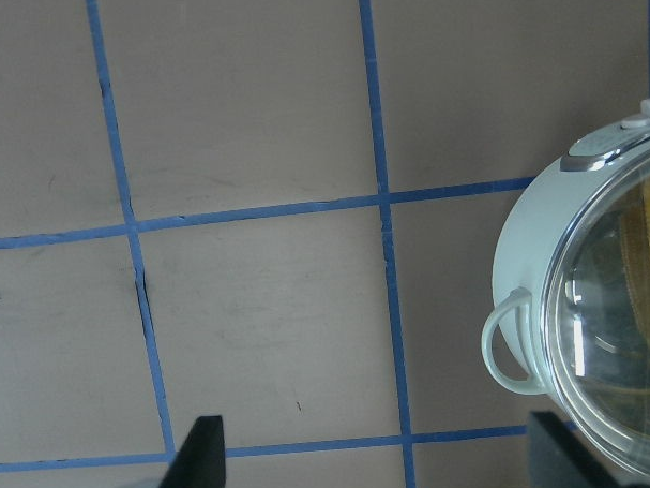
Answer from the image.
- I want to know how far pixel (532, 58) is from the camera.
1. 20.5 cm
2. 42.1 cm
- 2.
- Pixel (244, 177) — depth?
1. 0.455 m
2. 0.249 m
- 1.
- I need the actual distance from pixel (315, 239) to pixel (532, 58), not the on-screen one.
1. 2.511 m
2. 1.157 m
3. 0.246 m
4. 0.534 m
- 3.
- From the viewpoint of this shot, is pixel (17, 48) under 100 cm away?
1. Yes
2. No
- 1.
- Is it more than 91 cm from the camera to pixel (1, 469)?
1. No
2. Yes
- 1.
